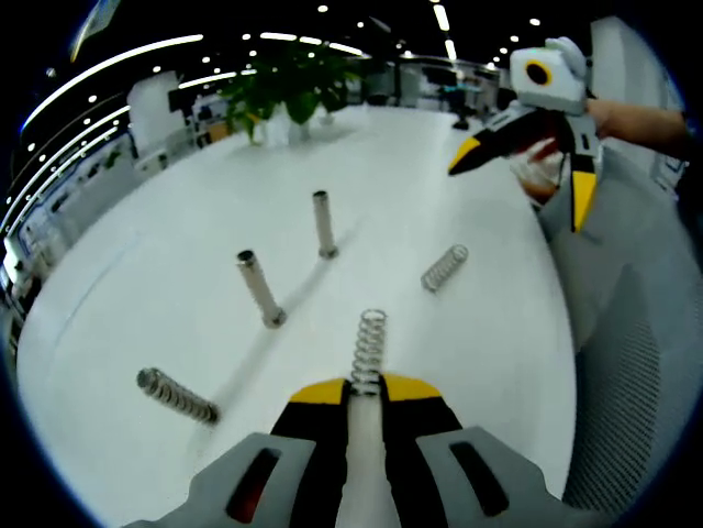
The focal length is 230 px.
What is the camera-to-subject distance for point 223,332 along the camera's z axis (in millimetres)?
145

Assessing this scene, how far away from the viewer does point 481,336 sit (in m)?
0.138

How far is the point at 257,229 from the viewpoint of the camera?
24.0 centimetres

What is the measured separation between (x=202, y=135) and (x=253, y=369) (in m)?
3.697

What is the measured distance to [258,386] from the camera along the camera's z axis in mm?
118

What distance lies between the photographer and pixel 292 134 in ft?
1.729

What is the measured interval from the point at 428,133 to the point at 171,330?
77.2 centimetres

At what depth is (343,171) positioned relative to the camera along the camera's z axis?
1.165 ft

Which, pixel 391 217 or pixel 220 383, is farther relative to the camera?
pixel 391 217

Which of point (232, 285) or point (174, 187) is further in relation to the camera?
point (174, 187)

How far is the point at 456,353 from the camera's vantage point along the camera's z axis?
0.131 meters

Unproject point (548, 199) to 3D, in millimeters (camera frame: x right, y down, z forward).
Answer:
(716, -263, 633)

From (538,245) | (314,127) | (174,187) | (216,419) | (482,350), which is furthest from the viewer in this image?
(314,127)

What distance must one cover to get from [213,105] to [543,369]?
5.913 m

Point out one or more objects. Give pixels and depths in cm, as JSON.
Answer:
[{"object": "bare pin", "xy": [260, 288], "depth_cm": 12.8}, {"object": "spring", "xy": [370, 344], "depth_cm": 13.6}]

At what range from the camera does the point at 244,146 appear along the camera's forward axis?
62.4 centimetres

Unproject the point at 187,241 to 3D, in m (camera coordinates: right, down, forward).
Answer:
(-0.215, -0.035, 0.236)

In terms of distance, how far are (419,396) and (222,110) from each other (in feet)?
19.138
